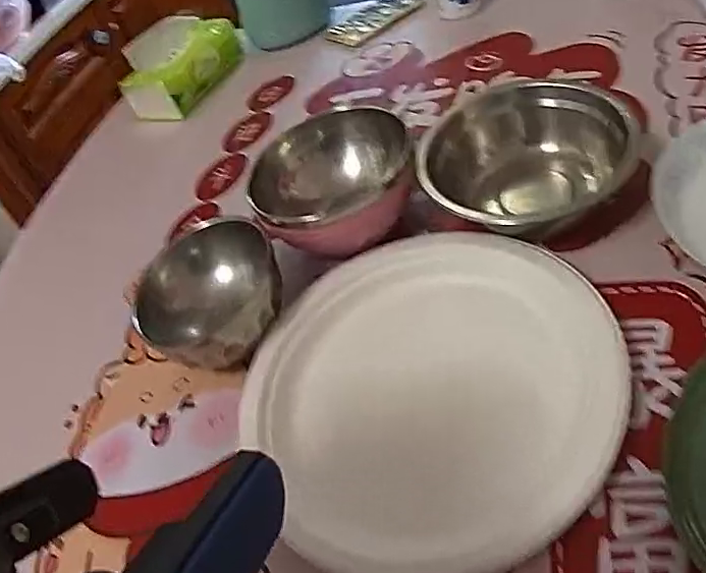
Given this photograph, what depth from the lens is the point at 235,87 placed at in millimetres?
716

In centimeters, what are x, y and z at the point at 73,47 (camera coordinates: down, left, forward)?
(-64.2, 82.9, 154.8)

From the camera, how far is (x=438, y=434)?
1.118 ft

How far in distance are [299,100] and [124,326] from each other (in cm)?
29.3

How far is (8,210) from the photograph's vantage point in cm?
140.0

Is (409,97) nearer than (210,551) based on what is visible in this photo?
No

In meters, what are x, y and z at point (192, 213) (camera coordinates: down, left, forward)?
(-0.066, 0.154, 0.572)

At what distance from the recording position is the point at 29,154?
1399 mm

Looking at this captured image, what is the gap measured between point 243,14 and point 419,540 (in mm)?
657

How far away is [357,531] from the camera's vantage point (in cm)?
32.1

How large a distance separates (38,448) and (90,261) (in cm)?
20.4

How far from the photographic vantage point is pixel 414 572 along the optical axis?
27.9 cm

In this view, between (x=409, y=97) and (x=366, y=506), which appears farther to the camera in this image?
(x=409, y=97)

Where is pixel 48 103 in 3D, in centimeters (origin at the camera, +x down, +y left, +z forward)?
(-46.7, 85.1, 149.0)

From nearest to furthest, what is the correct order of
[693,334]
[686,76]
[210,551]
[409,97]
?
[210,551]
[693,334]
[686,76]
[409,97]

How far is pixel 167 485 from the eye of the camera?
15.29 inches

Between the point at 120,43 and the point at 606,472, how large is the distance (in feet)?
6.120

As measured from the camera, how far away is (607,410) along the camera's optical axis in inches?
11.60

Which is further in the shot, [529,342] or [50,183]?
[50,183]

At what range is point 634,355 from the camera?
1.061ft

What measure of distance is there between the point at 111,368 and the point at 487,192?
32.8 centimetres

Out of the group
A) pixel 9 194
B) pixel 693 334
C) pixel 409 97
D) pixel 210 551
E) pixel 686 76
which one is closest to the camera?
pixel 210 551

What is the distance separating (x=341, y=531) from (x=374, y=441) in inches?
2.24
